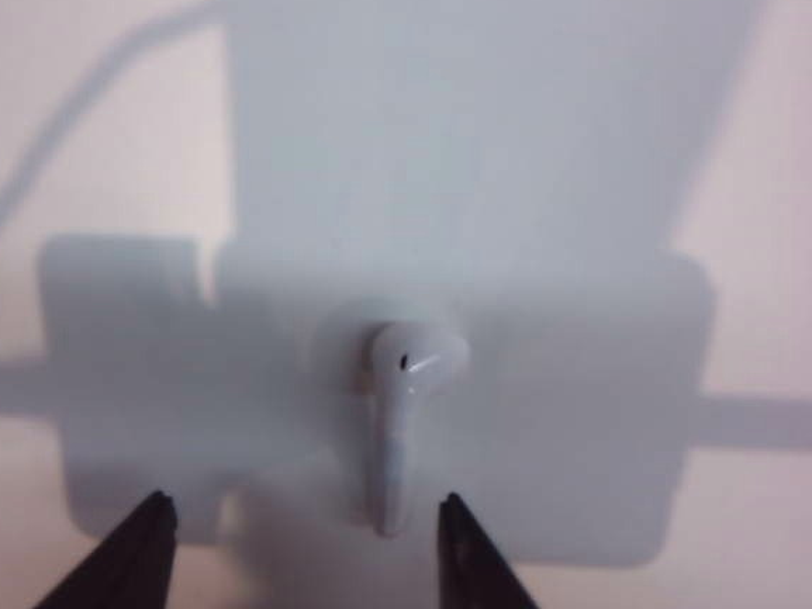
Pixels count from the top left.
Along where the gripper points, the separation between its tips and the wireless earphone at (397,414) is 3 cm.
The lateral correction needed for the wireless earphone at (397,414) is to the right.
